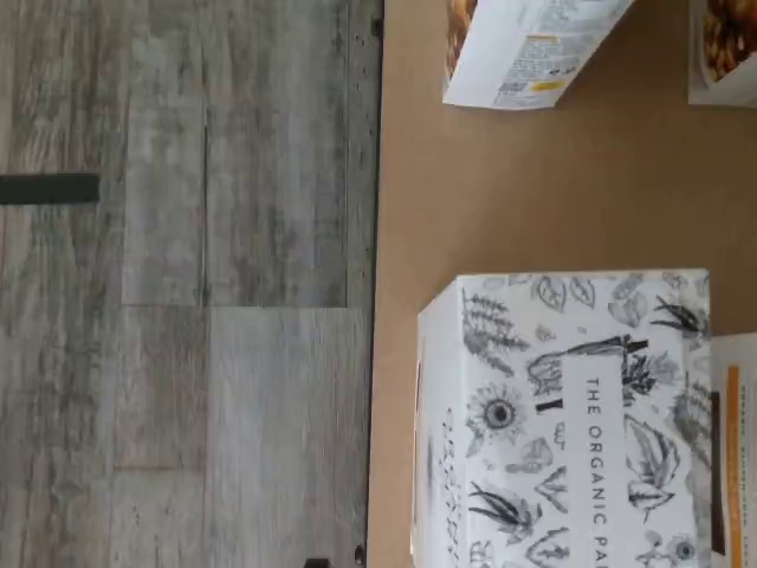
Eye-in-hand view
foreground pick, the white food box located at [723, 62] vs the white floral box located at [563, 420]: The white floral box.
